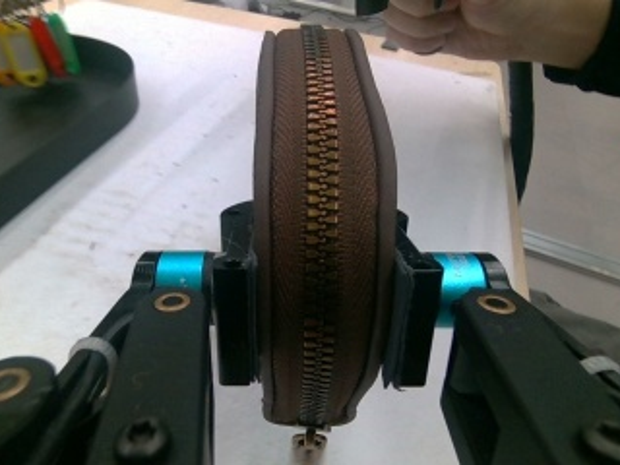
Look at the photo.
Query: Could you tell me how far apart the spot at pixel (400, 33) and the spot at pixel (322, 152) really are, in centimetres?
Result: About 25.8 cm.
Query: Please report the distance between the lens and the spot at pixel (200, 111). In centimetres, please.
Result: About 34.0 cm.
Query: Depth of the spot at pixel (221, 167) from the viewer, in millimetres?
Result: About 290 mm.
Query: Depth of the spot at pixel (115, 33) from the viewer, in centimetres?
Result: About 43.4 cm.
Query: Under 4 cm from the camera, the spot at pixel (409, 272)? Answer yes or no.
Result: No.
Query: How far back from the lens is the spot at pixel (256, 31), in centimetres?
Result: About 47.7 cm.
